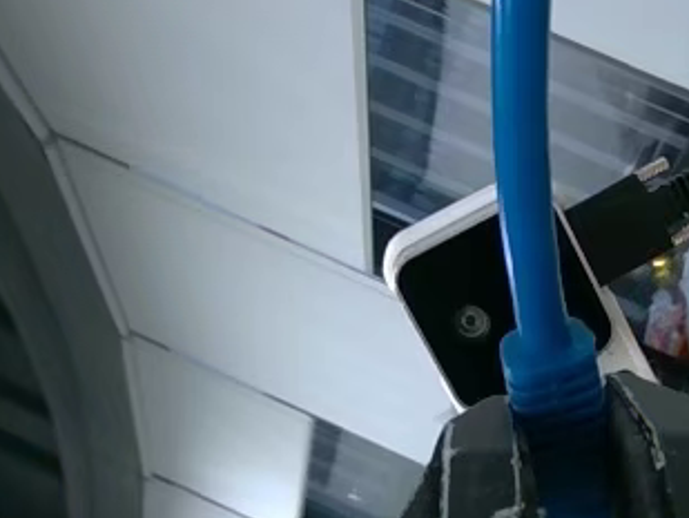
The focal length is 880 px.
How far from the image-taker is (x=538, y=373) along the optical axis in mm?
86

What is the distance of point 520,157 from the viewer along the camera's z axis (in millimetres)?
83

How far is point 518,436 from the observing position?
0.08 meters

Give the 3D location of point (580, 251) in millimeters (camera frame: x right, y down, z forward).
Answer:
(54, -2, 197)

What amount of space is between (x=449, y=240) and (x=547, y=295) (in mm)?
115

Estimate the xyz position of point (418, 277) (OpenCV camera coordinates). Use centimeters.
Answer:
(1.7, 0.5, 20.2)

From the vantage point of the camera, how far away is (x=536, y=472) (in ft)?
0.30

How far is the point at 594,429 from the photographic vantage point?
0.09 meters

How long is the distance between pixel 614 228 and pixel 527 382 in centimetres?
12.0

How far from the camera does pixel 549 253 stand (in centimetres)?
8.3

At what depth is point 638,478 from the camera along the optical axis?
0.07 m

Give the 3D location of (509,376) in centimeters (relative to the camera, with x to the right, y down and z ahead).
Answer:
(1.7, 1.2, 8.9)

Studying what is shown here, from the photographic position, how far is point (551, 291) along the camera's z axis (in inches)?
3.34

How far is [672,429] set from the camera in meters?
0.07
